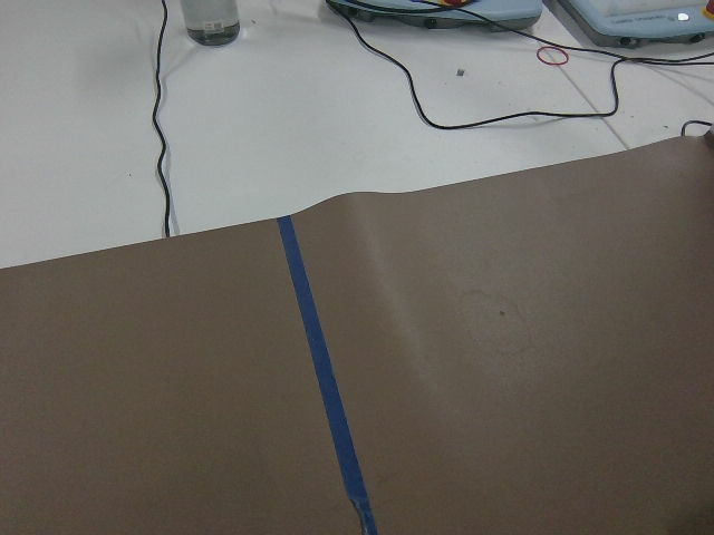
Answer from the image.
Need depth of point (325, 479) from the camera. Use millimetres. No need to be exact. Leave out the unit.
274
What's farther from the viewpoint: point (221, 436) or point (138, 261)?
point (138, 261)
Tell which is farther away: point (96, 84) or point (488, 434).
point (96, 84)
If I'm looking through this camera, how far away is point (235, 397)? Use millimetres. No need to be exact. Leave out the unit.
298
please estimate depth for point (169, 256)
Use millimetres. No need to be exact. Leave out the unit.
353
